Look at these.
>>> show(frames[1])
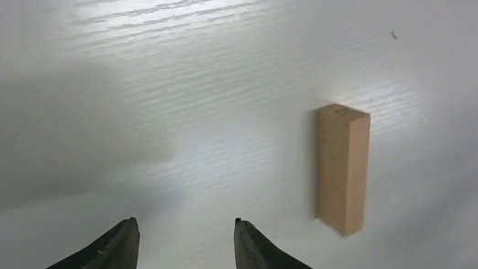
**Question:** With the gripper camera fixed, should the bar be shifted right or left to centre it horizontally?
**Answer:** Left

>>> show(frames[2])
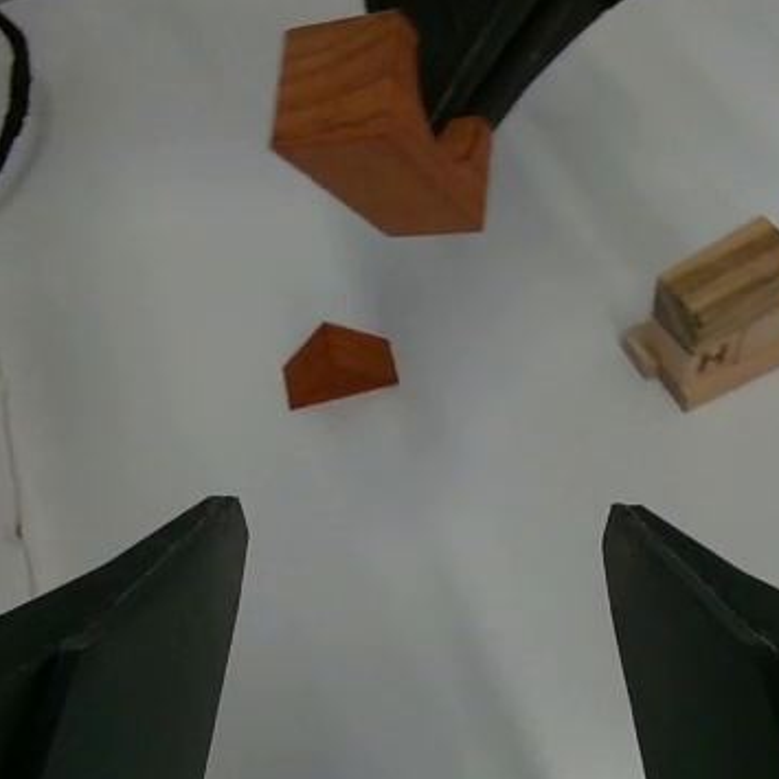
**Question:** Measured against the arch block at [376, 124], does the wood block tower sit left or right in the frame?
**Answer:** Right

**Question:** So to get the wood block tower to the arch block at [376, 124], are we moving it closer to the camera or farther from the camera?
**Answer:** Closer

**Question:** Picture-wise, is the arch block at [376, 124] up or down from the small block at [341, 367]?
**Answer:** Up

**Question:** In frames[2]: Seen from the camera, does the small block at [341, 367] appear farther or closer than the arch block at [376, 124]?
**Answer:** Farther

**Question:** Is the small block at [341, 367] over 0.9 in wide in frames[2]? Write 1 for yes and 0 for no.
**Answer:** 1

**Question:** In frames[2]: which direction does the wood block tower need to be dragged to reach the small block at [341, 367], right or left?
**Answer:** Left

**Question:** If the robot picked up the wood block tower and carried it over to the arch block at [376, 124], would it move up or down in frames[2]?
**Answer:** Up

